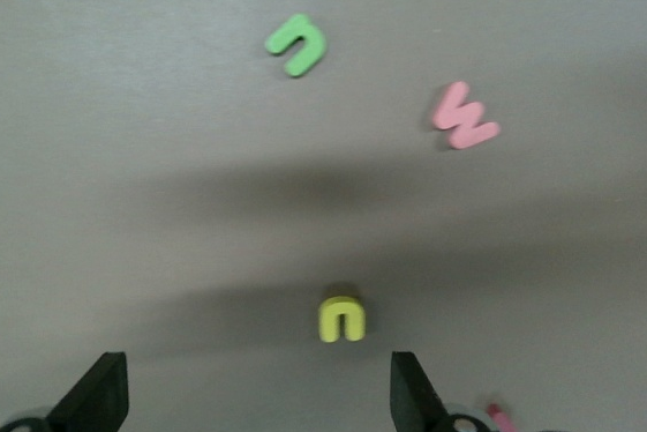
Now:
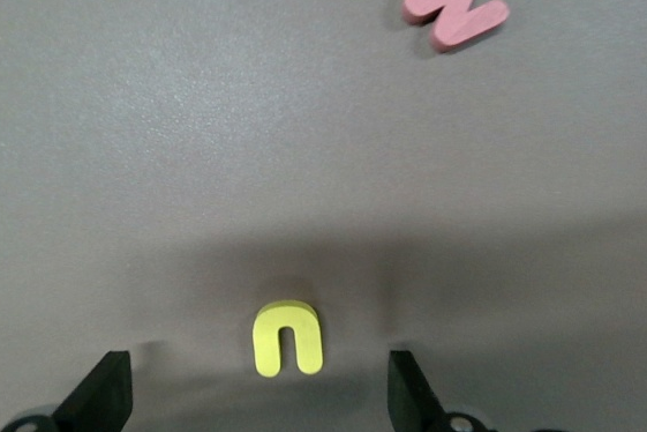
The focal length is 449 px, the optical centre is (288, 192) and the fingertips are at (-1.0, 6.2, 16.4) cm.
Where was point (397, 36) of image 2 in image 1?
[425, 136]
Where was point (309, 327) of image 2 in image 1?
[358, 314]
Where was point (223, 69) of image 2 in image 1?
[308, 147]
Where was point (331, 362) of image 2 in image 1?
[368, 333]
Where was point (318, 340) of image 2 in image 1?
[363, 321]
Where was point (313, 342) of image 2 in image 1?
[359, 323]
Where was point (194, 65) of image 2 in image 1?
[285, 142]
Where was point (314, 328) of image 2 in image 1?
[361, 315]
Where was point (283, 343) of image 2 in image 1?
[341, 322]
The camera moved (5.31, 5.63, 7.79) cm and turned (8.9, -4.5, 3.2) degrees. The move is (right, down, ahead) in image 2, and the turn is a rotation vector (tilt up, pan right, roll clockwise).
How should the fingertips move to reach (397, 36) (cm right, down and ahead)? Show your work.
In image 1: (425, 136)
Lens distortion: small
With the camera's turn undone = (425, 136) rotated by (-8.9, 4.5, -3.2) degrees = (462, 197)
Parallax in y = 197 − 36 = 161 px
Pixels from centre = 197 − 192 = 5 px
Depth = (focal length × move down − pixels from centre × move ahead) ÷ parallax = (449 × 5.63 − 5 × 7.79) ÷ 161 = (2527.87 − 38.95) ÷ 161 = 2488.92 ÷ 161 = 15.5 cm
Right of the camera = (x − centre x) × depth ÷ focal length = (397 − 288) × 15.5 ÷ 449 = 3.8 cm
Down from the camera = (y − centre y) × depth ÷ focal length = (36 − 192) × 15.5 ÷ 449 = -5.4 cm
From the fingertips = (right, down, depth) − fingertips = (3.8, -5.4, 15.5) − (-1.0, 6.2, 16.4) = (4.8, -11.6, -0.9) cm
Would the fingertips close on that exact spot? no
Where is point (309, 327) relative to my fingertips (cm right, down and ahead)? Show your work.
In image 1: (358, 314)
Lens distortion: small
With the camera's turn undone = (358, 314) rotated by (-8.9, 4.5, -3.2) degrees = (409, 390)
Parallax in x = 409 − 309 = 100 px
Pixels from centre = 409 − 288 = 121 px
Depth = (focal length × move right − pixels from centre × move ahead) ÷ parallax = (449 × 5.31 − 121 × 7.79) ÷ 100 = (2384.19 − 942.59) ÷ 100 = 1441.6 ÷ 100 = 14.4 cm
Right of the camera = (x − centre x) × depth ÷ focal length = (309 − 288) × 14.4 ÷ 449 = 0.7 cm
Down from the camera = (y − centre y) × depth ÷ focal length = (327 − 192) × 14.4 ÷ 449 = 4.3 cm
From the fingertips = (right, down, depth) − fingertips = (0.7, 4.3, 14.4) − (-1.0, 6.2, 16.4) = (1.7, -1.9, -2.0) cm
Would the fingertips close on that exact spot? no
